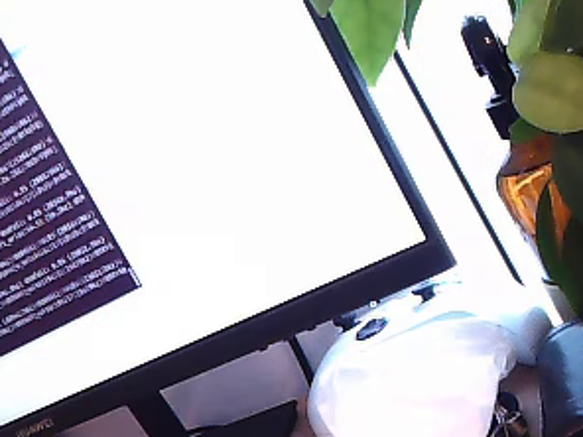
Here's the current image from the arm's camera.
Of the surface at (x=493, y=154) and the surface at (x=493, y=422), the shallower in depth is the surface at (x=493, y=422).
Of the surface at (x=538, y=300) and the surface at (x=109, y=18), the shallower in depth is the surface at (x=109, y=18).
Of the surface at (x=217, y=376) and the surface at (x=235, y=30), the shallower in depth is the surface at (x=235, y=30).
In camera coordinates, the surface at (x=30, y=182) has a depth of 48.5 centimetres.
